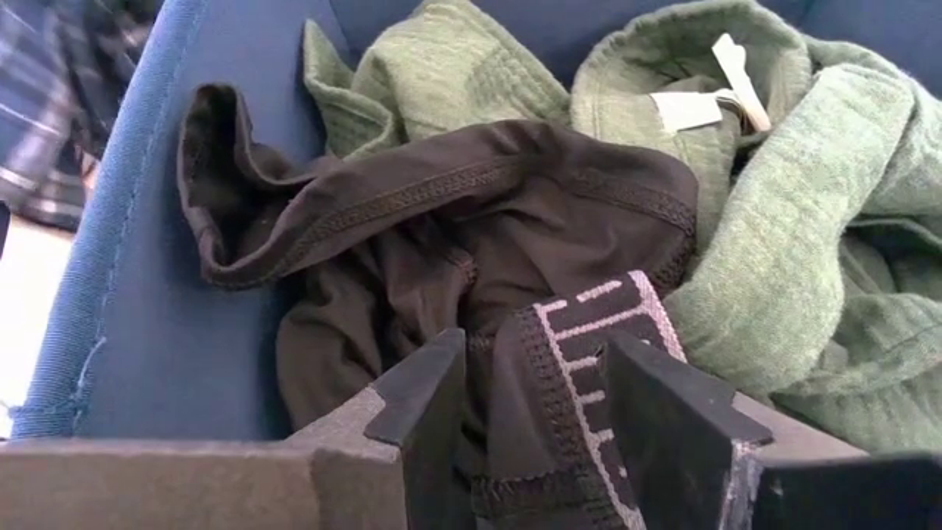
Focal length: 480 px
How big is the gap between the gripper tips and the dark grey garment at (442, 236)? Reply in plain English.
From the fingertips, the distance to the dark grey garment at (442, 236) comes to 55 mm.
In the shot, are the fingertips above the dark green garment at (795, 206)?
No.
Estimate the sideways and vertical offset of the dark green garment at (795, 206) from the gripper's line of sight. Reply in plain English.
Lining the jaws up with the dark green garment at (795, 206) requires a translation of 75 mm to the right and 28 mm up.
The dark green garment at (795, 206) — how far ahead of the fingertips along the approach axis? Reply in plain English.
Depth-wise, along the approach, the dark green garment at (795, 206) lies in front of the fingers by 28 mm.
